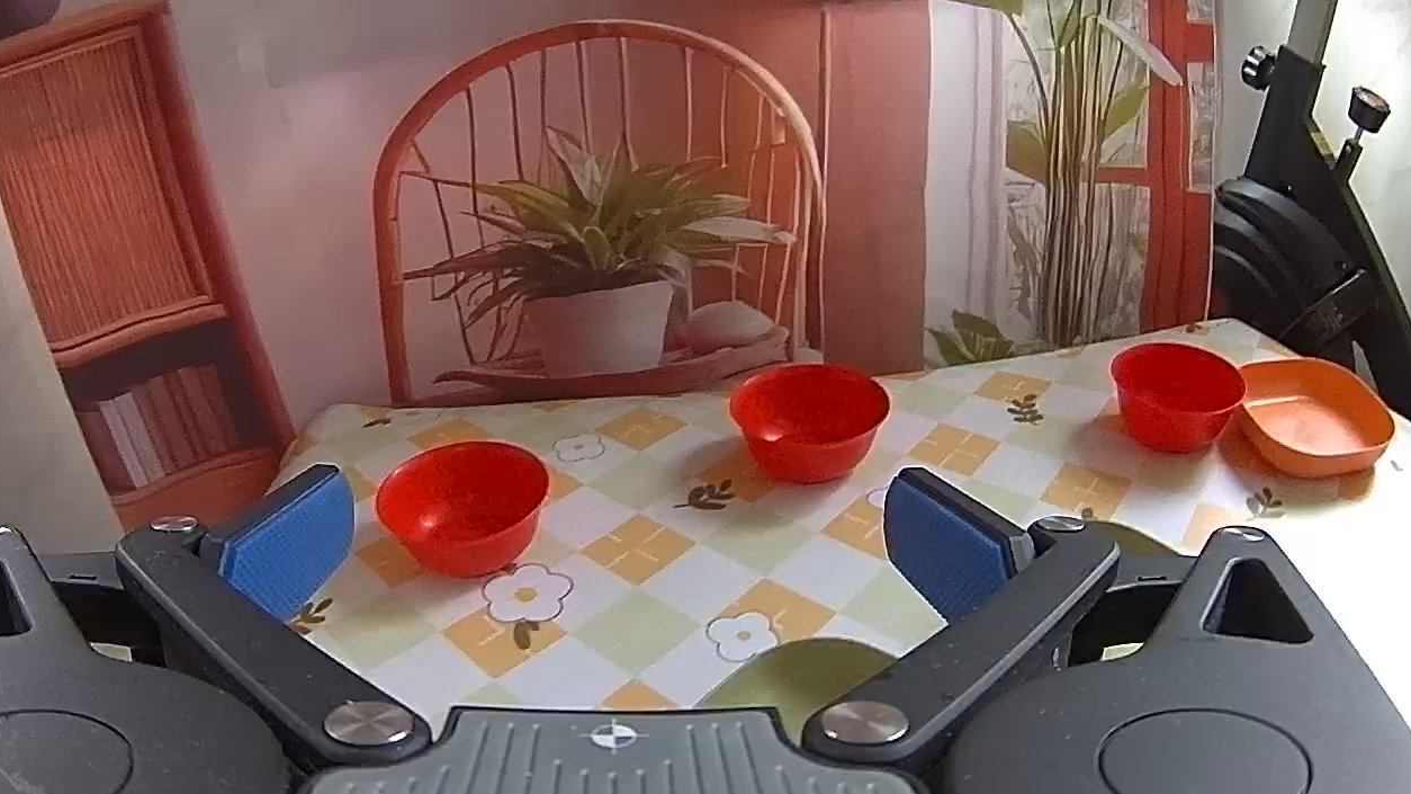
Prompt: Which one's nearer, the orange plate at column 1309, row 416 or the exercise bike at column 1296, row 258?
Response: The orange plate.

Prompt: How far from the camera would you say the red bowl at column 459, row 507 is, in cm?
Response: 58.4 cm.

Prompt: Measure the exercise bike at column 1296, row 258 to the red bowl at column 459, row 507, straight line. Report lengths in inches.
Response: 38.4 in.

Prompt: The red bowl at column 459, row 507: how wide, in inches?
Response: 4.4 in.

